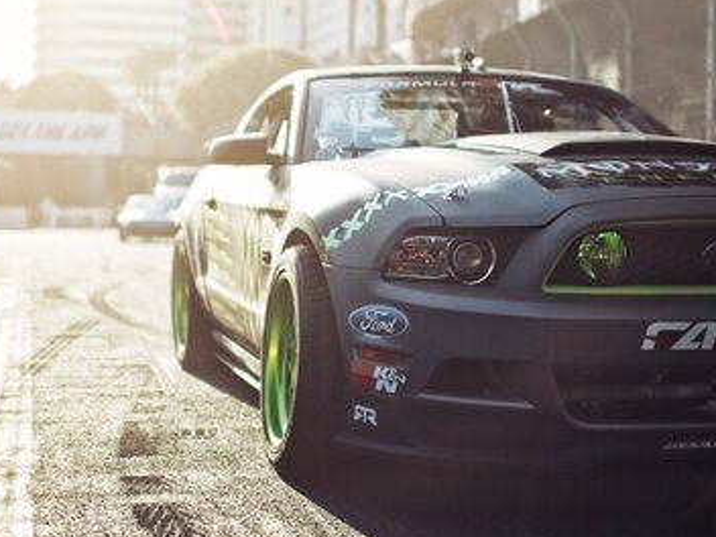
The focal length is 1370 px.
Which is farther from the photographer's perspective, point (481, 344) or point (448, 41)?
point (448, 41)

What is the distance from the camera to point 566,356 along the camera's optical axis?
3488 millimetres

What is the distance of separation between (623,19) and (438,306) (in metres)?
11.3

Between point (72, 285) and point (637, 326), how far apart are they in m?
11.6

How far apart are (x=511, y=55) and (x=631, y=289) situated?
15231mm

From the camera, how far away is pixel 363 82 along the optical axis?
217 inches

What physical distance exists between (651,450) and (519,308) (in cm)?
50

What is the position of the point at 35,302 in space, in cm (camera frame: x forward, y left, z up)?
(1207, 282, -29)

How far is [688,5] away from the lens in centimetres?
1313

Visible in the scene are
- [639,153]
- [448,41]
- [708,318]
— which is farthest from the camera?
[448,41]

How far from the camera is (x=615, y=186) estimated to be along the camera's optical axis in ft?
12.4

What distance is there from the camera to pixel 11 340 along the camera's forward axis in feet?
28.7

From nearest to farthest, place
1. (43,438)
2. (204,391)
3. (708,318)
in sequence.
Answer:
1. (708,318)
2. (43,438)
3. (204,391)

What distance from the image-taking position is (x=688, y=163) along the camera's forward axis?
4.13 meters

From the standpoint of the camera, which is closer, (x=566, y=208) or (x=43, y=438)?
(x=566, y=208)

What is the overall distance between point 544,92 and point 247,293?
4.88 ft

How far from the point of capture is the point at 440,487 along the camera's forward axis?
14.1 ft

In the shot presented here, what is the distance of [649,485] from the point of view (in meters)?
4.31

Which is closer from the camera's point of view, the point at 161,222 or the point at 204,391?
the point at 204,391

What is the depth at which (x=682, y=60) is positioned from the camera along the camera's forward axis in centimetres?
1325

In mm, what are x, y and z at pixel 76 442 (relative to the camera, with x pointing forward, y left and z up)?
(5097, 1042, -644)

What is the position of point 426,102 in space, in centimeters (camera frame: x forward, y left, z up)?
(543, -27, 66)

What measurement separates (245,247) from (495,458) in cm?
219
